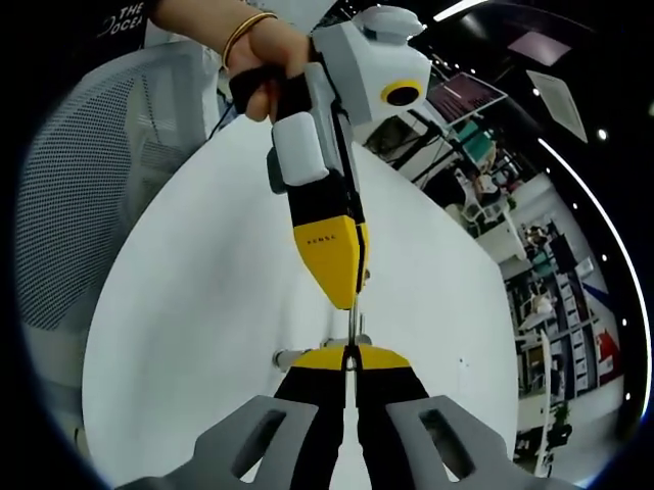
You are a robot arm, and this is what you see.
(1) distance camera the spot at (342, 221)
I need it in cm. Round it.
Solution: 10 cm
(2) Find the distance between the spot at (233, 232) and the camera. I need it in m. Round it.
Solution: 0.23 m
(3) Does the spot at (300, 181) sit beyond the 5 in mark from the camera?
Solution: No
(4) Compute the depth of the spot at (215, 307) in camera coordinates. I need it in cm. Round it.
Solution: 18 cm
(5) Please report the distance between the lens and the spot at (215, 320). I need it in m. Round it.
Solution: 0.17 m
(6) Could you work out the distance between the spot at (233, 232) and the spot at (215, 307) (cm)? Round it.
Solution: 9 cm
